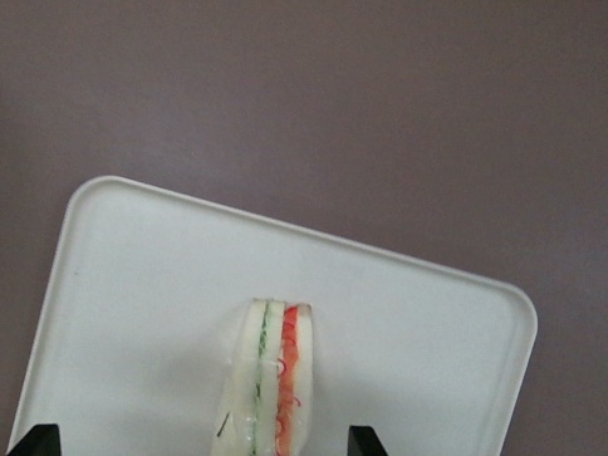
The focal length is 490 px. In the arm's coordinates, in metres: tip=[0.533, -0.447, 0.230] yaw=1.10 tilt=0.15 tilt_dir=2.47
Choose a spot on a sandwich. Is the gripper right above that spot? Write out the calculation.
Sandwich: at (269, 397)
Spot straight below the gripper: (219, 336)
Offset right in the picture ≈ 0.036 m
Offset up in the picture ≈ -0.038 m
Picture right, in the arm's axes = (cos(yaw), sin(yaw)) = (cos(1.10), sin(1.10)) = (0.454, 0.891)
Picture up, in the arm's axes = (-sin(yaw), cos(yaw)) = (-0.891, 0.454)
Move = offset right × picture right + offset up × picture up = 0.036 × (0.454, 0.891) + (-0.038) × (-0.891, 0.454) = (0.050, 0.015) m
Target = tip + move = (0.533, -0.447) + (0.050, 0.015) = (0.583, -0.432) m
Distance to move = √(0.050² + 0.015²) = 0.052 m
Lined up (within 0.02 m)? 0.052 ≥ 0.02, so no
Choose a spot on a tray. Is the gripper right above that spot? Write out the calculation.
Tray: at (142, 295)
Spot straight below the gripper: (219, 336)
Offset right in the picture ≈ -0.060 m
Offset up in the picture ≈ 0.032 m
Picture right, in the arm's axes = (cos(yaw), sin(yaw)) = (cos(1.10), sin(1.10)) = (0.454, 0.891)
Picture up, in the arm's axes = (-sin(yaw), cos(yaw)) = (-0.891, 0.454)
Move = offset right × picture right + offset up × picture up = -0.060 × (0.454, 0.891) + 0.032 × (-0.891, 0.454) = (-0.056, -0.039) m
Target = tip + move = (0.533, -0.447) + (-0.056, -0.039) = (0.477, -0.486) m
Distance to move = √((-0.056)² + (-0.039)²) = 0.068 m
Lined up (within 0.02 m)? 0.068 ≥ 0.02, so no
